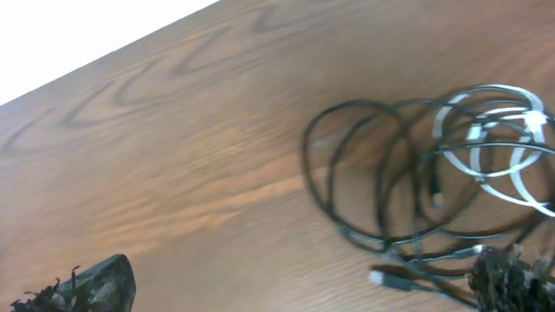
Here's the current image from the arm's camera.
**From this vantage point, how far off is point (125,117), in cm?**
About 51.5 centimeters from the camera.

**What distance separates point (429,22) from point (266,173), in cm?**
28.1 centimeters

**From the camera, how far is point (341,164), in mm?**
I'd estimate 384 millimeters.

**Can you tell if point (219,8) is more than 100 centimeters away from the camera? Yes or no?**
no

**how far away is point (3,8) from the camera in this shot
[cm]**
It's roughly 47.2 centimeters from the lens.

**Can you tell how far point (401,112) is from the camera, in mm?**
The depth is 387 millimeters.

